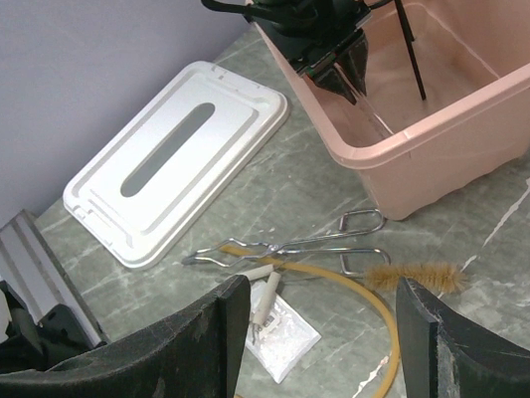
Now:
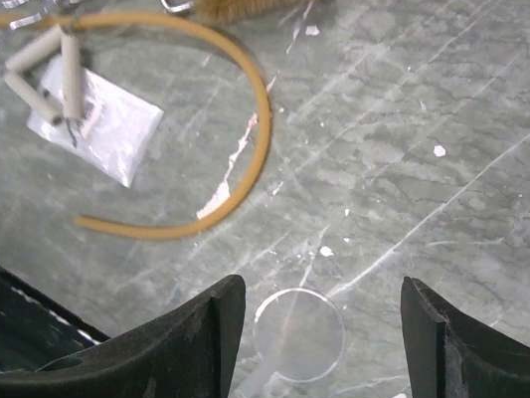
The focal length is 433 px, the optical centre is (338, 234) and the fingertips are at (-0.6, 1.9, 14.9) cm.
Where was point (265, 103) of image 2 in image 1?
[397, 351]
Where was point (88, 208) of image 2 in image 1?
[242, 390]
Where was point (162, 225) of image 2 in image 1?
out of view
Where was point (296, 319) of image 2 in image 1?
out of view
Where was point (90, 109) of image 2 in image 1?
[270, 321]
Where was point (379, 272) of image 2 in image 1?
out of view
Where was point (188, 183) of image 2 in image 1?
[323, 393]
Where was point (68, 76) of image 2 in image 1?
[266, 296]
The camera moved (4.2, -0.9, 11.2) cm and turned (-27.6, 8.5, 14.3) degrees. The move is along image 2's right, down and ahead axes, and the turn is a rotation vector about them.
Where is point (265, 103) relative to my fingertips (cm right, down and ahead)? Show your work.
In image 1: (397, 351)
Lens distortion: small
Without the rotation = (397, 351) rotated by (27.6, -8.5, -14.3) degrees = (332, 130)
Shift in x = 332 - 265 = 67 px
Pixels from centre = 332 - 338 = -6 px
Depth = (focal length * move right - pixels from centre * move ahead) / shift = (433 * 4.2 - (-6) * 11.2) / 67 = (1818.6 - (-67.2)) / 67 = 1885.8 / 67 = 28.1 cm
Right of the camera = (x - centre x) * depth / focal length = (265 - 338) * 28.1 / 433 = -4.7 cm
Down from the camera = (y - centre y) * depth / focal length = (103 - 234) * 28.1 / 433 = -8.5 cm
From the fingertips = (right, down, depth) - fingertips = (-4.7, -8.5, 28.1) - (-0.6, 1.9, 14.9) = (-4.1, -10.4, 13.2) cm
Between the fingers? no
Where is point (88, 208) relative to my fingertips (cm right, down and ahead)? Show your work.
In image 1: (242, 390)
Lens distortion: small
Without the rotation = (242, 390) rotated by (27.6, -8.5, -14.3) degrees = (195, 205)
Shift in x = 195 - 88 = 107 px
Pixels from centre = 195 - 338 = -143 px
Depth = (focal length * move right - pixels from centre * move ahead) / shift = (433 * 4.2 - (-143) * 11.2) / 107 = (1818.6 - (-1601.6)) / 107 = 3420.2 / 107 = 32.0 cm
Right of the camera: about -18.7 cm
Down from the camera: about -2.0 cm
From the fingertips = (right, down, depth) - fingertips = (-18.7, -2.0, 32.0) - (-0.6, 1.9, 14.9) = (-18.1, -3.9, 17.1) cm
Between the fingers? no
